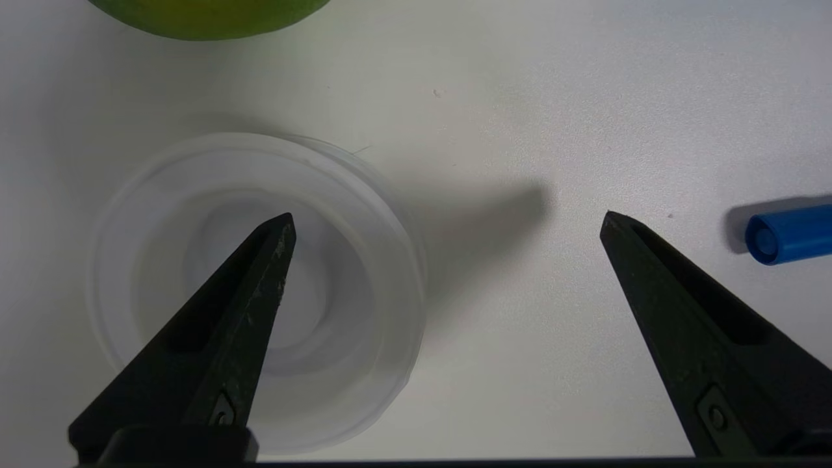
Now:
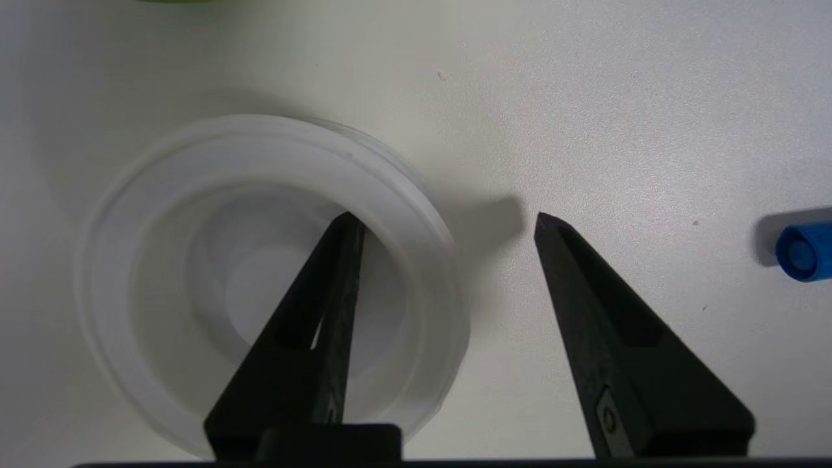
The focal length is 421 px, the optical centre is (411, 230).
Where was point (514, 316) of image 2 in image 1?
[510, 306]
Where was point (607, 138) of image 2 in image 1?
[585, 142]
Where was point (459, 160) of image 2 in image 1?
[455, 166]
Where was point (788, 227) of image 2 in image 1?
[753, 217]
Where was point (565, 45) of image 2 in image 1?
[543, 63]
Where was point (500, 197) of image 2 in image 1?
[493, 197]
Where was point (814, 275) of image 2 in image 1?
[776, 259]
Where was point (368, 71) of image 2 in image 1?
[373, 91]
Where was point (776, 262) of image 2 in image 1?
[746, 249]
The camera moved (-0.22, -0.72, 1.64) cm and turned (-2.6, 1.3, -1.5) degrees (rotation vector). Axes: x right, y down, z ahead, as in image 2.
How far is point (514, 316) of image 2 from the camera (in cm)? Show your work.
Match in image 1: (510, 306)
Lens distortion: small
With the camera's turn undone = (510, 306) rotated by (2.6, -1.3, 1.5) degrees = (498, 288)
Parallax in y = 288 - 316 = -28 px
Pixels from centre = 288 - 230 = 58 px
Depth = (focal length * move down - pixels from centre * move ahead) / parallax = (421 * (-0.72) - 58 * 1.64) / (-28) = (-303.12 - 95.12) / (-28) = -398.24 / (-28) = 14.2 cm
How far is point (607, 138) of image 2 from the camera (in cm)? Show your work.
Match in image 1: (585, 142)
Lens distortion: small
With the camera's turn undone = (585, 142) rotated by (2.6, -1.3, 1.5) degrees = (578, 127)
Parallax in x = 578 - 607 = -29 px
Pixels from centre = 578 - 411 = 167 px
Depth = (focal length * move right - pixels from centre * move ahead) / parallax = (421 * (-0.22) - 167 * 1.64) / (-29) = (-92.62 - 273.88) / (-29) = -366.5 / (-29) = 12.6 cm
